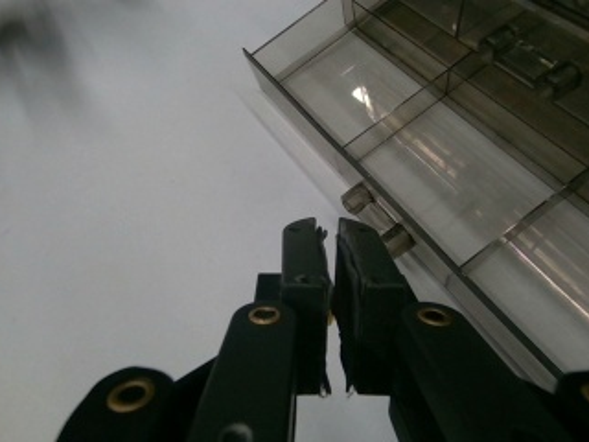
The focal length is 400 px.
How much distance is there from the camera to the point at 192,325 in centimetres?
18.1

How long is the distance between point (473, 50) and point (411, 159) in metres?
0.051

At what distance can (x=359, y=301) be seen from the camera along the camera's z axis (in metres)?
0.074

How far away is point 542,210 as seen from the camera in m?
0.165

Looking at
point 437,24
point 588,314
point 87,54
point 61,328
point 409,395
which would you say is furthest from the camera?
point 87,54

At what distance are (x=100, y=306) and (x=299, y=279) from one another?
0.158 m

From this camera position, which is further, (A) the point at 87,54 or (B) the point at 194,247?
(A) the point at 87,54

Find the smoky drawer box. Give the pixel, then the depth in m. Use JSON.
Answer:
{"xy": [486, 139], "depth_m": 0.186}

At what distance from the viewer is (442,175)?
18.3 cm

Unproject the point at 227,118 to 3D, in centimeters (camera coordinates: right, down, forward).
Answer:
(-3.9, -5.9, 23.0)

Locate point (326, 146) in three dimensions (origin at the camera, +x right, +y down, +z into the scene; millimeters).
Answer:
(15, -34, 184)

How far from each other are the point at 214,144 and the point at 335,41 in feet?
0.304

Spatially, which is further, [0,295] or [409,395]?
[0,295]

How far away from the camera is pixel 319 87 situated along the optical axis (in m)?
0.223

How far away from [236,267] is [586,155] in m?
0.146

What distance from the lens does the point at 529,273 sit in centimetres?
15.7

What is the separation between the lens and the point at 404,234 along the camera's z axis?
156 millimetres

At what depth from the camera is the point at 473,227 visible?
0.558ft
